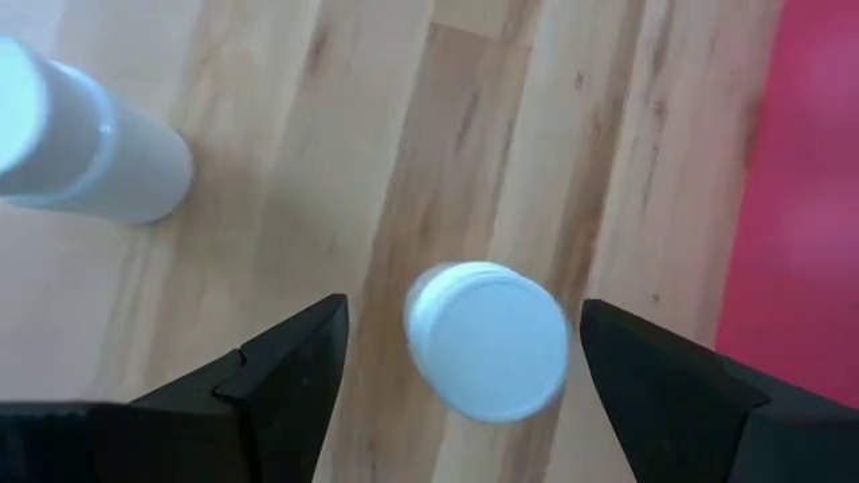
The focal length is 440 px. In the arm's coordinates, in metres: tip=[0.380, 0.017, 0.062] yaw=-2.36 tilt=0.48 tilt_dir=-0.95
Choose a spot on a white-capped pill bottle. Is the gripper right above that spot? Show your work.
White-capped pill bottle: at (486, 340)
Spot straight below the gripper: (472, 320)
Error right in the picture ≈ 0.001 m
Error up in the picture ≈ -0.004 m
Picture right, in the arm's axes = (cos(yaw), sin(yaw)) = (cos(-2.36), sin(-2.36)) = (-0.710, -0.704)
Picture up, in the arm's axes = (-sin(yaw), cos(yaw)) = (0.704, -0.710)
Move = error right × picture right + error up × picture up = 0.001 × (-0.710, -0.704) + (-0.004) × (0.704, -0.710) = (-0.004, 0.002) m
Target = tip + move = (0.380, 0.017) + (-0.004, 0.002) = (0.376, 0.019) m
Length of the move = √((-0.004)² + 0.002²) = 0.004 m
Lined up (within 0.02 m)? 0.004 < 0.02, so yes
